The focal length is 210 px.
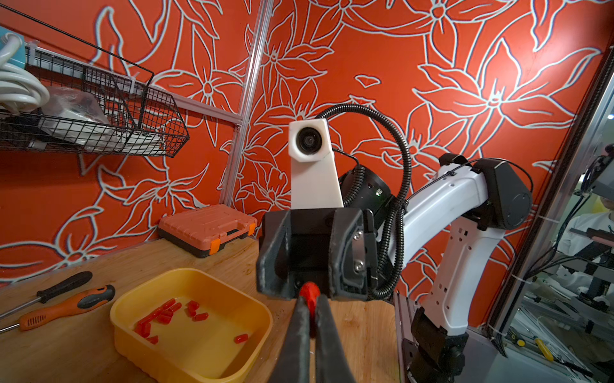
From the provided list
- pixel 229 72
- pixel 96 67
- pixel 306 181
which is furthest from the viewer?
pixel 229 72

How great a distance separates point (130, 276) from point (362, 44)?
89.0 centimetres

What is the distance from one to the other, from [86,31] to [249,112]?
1.644ft

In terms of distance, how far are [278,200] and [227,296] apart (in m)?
0.45

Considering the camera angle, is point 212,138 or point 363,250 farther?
point 212,138

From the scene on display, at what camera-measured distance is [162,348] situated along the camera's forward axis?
0.36m

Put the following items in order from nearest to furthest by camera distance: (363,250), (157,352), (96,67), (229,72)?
(363,250) < (157,352) < (96,67) < (229,72)

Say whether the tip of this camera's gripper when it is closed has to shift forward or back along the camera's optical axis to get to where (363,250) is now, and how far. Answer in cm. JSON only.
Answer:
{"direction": "forward", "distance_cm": 8.1}

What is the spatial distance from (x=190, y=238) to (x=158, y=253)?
0.275 ft

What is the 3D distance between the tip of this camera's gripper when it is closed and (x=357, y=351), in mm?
485

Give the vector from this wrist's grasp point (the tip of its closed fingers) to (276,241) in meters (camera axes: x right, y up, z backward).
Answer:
(-0.025, 0.013, -0.058)

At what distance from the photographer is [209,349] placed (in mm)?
384

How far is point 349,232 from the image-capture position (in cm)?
16.1

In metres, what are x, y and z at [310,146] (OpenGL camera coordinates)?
(0.000, 0.036, -0.212)

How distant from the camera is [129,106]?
0.49m

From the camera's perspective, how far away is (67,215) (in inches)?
18.26

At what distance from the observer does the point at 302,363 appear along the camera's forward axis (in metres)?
0.06

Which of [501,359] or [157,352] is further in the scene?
[501,359]

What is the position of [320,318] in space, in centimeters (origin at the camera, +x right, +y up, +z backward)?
(0.4, -4.6, -7.9)

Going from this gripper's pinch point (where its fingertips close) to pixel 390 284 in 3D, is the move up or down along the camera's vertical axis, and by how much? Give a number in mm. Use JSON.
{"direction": "down", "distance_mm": 33}

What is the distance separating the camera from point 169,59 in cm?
56.4

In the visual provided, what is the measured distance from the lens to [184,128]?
0.66 metres

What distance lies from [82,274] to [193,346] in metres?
0.28

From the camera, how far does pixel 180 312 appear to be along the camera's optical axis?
17.03 inches

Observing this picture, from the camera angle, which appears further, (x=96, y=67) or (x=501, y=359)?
(x=501, y=359)

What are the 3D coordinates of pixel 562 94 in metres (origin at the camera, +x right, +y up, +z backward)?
(0.666, 0.224, -0.567)

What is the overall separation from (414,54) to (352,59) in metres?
0.19
